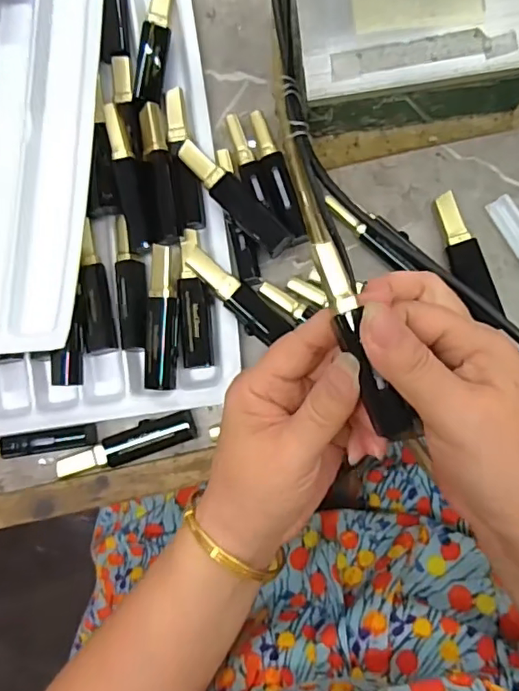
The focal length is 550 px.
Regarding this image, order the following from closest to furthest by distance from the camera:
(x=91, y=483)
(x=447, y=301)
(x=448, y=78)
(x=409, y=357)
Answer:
(x=409, y=357) → (x=447, y=301) → (x=448, y=78) → (x=91, y=483)

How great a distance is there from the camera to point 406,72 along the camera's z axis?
0.943ft

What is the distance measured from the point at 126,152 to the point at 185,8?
108 millimetres

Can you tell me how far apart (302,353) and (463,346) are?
0.07m

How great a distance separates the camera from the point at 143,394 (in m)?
0.33

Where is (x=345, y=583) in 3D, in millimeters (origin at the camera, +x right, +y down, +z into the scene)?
(53, 145, 339)

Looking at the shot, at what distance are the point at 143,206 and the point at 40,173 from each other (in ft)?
0.20

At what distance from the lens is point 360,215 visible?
1.039 feet

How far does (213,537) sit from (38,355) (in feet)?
0.54

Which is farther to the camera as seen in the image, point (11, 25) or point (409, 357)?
point (11, 25)

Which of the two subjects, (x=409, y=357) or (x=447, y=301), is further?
(x=447, y=301)

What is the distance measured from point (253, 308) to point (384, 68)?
0.477 ft

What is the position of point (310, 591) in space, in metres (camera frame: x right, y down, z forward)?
(0.032, 0.153, 0.346)

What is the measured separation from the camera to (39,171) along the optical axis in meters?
0.31

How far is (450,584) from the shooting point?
0.34 metres

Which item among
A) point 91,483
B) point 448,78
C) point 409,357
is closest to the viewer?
point 409,357

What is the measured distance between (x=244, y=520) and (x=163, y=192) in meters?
0.19

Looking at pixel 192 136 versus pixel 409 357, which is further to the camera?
pixel 192 136

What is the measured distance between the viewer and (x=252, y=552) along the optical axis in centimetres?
26.4

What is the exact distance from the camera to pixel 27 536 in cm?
70.0

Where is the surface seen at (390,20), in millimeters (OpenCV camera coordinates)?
(70, -173, 290)

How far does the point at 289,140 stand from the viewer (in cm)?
32.4

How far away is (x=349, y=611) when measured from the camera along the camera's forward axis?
31.5 centimetres
